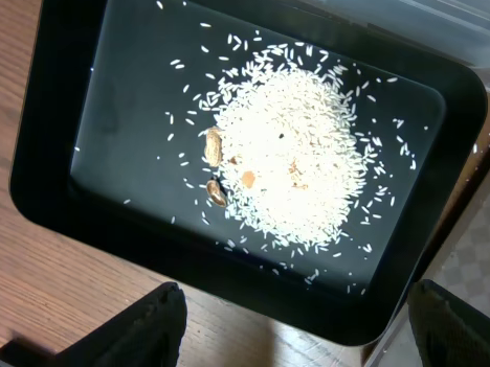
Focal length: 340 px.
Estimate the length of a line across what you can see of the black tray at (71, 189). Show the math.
Real size ~ 27.6 cm
Edges: (33, 61), (437, 219)
Apparent size = sqrt((437 - 33)**2 + (219 - 61)**2) = 434 px
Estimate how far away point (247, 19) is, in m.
0.23
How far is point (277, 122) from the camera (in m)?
0.24
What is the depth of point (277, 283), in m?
0.26
